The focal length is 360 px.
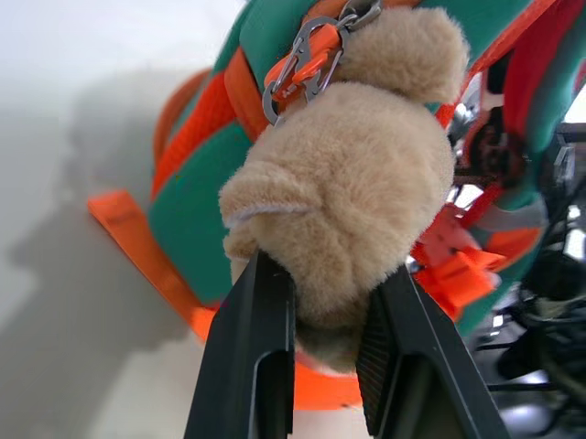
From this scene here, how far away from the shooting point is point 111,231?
0.196 meters

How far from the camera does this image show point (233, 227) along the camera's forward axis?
7.8 centimetres

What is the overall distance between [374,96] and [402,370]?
0.184ft

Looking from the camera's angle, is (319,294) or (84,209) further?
(84,209)

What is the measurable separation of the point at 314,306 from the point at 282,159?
29mm

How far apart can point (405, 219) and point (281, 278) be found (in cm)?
2.5

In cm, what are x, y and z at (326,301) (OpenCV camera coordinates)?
(0.6, 1.5, 6.8)

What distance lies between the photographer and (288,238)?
0.224 ft

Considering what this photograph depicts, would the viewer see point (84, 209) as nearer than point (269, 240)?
No

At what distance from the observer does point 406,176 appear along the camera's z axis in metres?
0.069

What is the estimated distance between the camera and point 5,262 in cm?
16.4

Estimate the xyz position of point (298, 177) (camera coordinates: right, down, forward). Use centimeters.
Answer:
(0.1, -0.8, 6.9)

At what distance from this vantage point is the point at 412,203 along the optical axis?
0.068 meters

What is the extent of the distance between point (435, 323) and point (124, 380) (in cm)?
15.6

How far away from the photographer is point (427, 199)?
0.070 meters

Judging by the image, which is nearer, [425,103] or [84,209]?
[425,103]

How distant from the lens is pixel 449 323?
6.5cm

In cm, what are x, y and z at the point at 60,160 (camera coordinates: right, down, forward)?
(-13.9, -3.6, 21.4)

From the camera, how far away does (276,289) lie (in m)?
0.064
